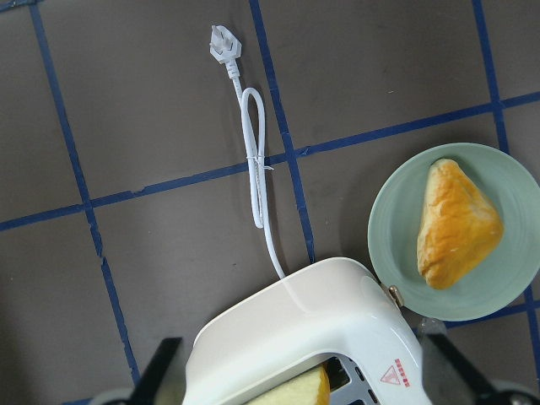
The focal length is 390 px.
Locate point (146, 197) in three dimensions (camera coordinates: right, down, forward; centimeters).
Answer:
(-15.1, -0.2, 45.9)

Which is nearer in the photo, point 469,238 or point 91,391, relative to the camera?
point 469,238

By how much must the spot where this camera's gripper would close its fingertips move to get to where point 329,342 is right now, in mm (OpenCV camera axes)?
(32, 51, 144)

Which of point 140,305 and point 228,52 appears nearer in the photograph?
point 228,52

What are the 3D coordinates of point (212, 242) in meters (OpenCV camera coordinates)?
(-0.075, 0.051, 0.463)

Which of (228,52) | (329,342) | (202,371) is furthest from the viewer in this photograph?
(228,52)

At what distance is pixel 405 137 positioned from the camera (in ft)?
1.460

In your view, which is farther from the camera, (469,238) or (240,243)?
(240,243)

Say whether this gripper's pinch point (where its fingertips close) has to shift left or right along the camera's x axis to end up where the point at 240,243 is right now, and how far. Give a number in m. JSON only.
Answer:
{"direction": "left", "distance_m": 0.051}

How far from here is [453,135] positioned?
44.4 cm

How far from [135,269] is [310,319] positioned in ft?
0.814

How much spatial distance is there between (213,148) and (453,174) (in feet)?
0.871

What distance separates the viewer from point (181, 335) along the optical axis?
0.477m

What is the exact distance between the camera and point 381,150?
447mm

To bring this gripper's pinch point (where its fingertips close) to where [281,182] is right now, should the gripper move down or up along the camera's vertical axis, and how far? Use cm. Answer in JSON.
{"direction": "up", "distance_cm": 8.0}

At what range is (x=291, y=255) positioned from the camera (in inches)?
18.19

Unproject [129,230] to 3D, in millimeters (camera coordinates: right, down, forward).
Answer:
(-173, 37, 464)

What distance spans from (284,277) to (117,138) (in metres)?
0.252

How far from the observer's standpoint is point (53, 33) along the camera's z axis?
0.438 m

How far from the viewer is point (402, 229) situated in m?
0.453

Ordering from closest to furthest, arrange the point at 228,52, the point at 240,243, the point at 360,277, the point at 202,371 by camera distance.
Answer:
the point at 202,371, the point at 360,277, the point at 228,52, the point at 240,243

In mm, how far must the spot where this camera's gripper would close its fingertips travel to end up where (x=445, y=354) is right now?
57

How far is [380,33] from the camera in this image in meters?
0.432

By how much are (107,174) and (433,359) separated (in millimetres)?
417

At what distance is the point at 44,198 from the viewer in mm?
461

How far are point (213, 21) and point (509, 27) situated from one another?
12.89 inches

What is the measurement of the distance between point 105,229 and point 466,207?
15.97 inches
